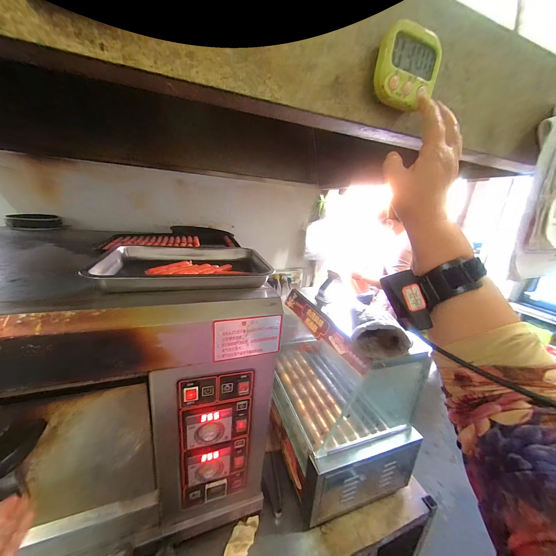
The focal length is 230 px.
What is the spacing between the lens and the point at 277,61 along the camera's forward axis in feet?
0.803

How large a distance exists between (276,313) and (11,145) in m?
1.231

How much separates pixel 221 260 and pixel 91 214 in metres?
0.892

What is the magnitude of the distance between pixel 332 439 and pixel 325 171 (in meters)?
1.204

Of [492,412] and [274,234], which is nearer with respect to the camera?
[492,412]

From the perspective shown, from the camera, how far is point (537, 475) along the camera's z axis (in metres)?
0.172

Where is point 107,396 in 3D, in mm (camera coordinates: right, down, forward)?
(-303, 211, 417)

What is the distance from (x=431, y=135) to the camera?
0.859 ft

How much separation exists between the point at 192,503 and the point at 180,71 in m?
0.799

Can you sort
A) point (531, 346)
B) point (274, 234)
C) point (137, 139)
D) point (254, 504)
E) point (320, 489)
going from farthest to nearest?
point (274, 234) → point (137, 139) → point (254, 504) → point (320, 489) → point (531, 346)

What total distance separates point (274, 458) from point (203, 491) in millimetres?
295

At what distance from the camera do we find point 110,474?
0.477m

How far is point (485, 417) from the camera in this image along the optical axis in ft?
0.733

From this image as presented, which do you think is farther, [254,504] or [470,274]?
[254,504]

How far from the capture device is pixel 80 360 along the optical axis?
363mm

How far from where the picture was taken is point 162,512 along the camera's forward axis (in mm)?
529

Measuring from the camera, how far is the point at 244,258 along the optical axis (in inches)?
26.42

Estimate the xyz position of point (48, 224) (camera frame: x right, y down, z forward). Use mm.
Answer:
(-862, -202, 881)

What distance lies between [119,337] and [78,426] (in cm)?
21.0

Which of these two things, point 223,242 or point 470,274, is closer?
point 470,274

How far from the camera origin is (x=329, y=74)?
0.264 metres

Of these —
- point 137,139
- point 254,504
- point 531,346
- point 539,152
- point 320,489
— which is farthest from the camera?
point 137,139

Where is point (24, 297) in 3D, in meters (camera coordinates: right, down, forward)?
(-0.423, 0.033, 0.392)
